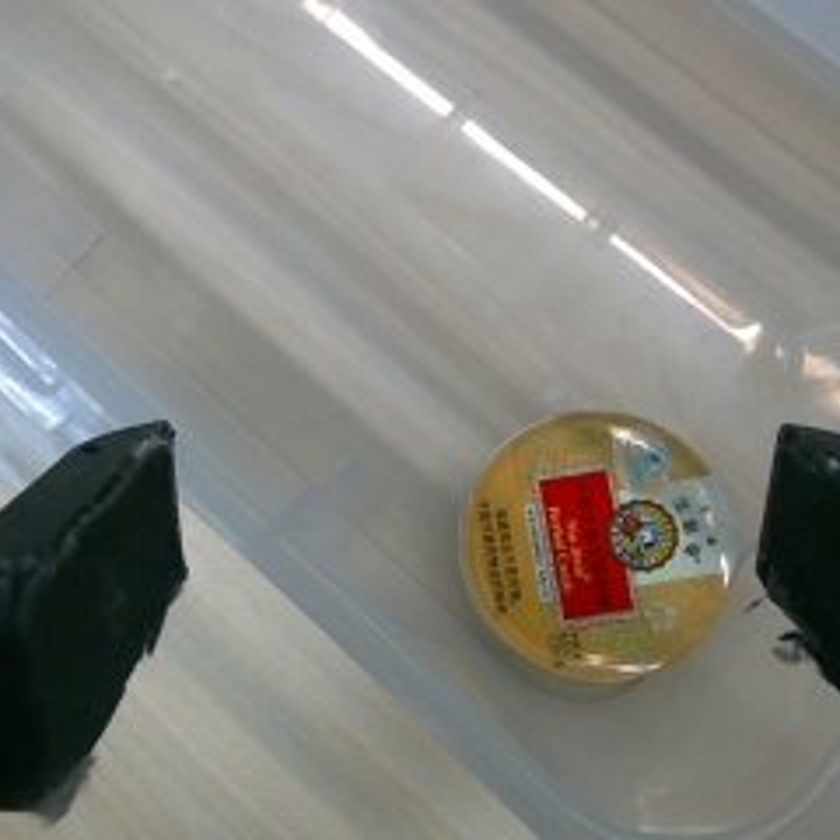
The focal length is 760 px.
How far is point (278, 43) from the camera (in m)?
0.248
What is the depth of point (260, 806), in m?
0.218
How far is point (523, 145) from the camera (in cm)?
24.0
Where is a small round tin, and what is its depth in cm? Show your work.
Position in the image: (600, 544)
Edges: (463, 549), (733, 549)
Span in the image = 733 − 463 = 270 px
True span ≈ 6.8 cm
Distance from the camera = focal length × true span ÷ span in the image = 760 × 6.8 ÷ 270 = 19.1 cm
